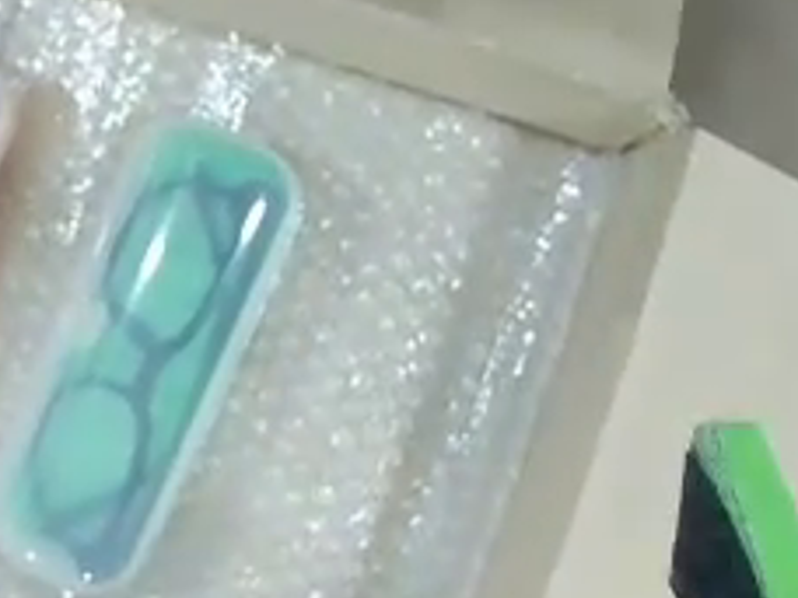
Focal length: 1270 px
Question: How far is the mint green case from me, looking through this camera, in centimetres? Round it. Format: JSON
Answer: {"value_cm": 40}

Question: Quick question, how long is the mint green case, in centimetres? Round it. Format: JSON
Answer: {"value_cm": 16}

